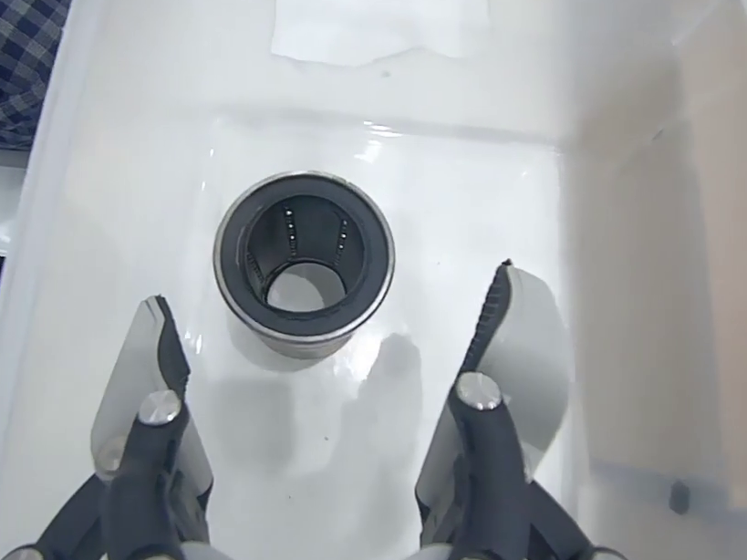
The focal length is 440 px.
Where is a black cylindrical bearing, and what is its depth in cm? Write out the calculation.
Location: (304, 220)
Edges: (240, 321), (365, 196)
Size in pixels = √((365 - 240)² + (321 - 196)²) = 177 px
True size ≈ 5.0 cm
Depth = focal length · true size / size in pixels = 440 · 5.0 / 177 = 12.4 cm
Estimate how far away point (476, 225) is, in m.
0.20
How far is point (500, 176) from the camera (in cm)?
20.5
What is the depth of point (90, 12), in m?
0.11
